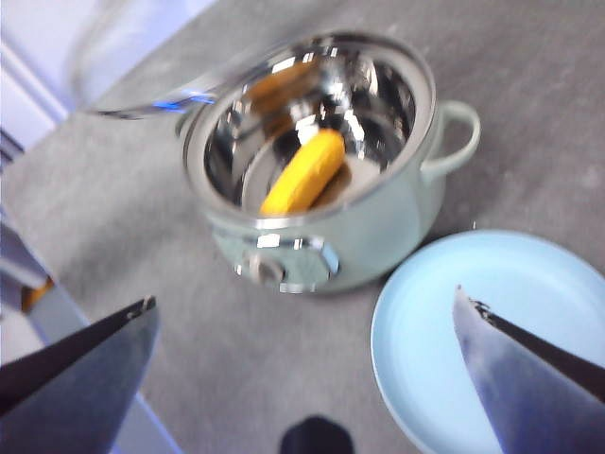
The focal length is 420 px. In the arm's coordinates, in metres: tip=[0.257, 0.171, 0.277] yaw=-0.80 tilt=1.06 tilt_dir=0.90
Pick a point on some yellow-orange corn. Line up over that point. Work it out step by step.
Yellow-orange corn: pixel (305, 174)
Spot straight below the gripper: below the image
Offset right in the image ≈ -0.043 m
Offset up in the image ≈ 0.234 m
Image right, in the arm's axes = (cos(yaw), sin(yaw)) = (cos(-0.80), sin(-0.80)) = (0.697, -0.717)
Image up, in the arm's axes = (-sin(yaw), cos(yaw)) = (0.717, 0.697)
Move = offset right × image right + offset up × image up = -0.043 × (0.697, -0.717) + 0.234 × (0.717, 0.697) = (0.138, 0.194) m
Target = tip + move = (0.257, 0.171) + (0.138, 0.194) = (0.395, 0.365) m
Distance to move = √(0.138² + 0.194²) = 0.238 m
Lined up already (within 0.02 m)? 0.238 ≥ 0.02, so no
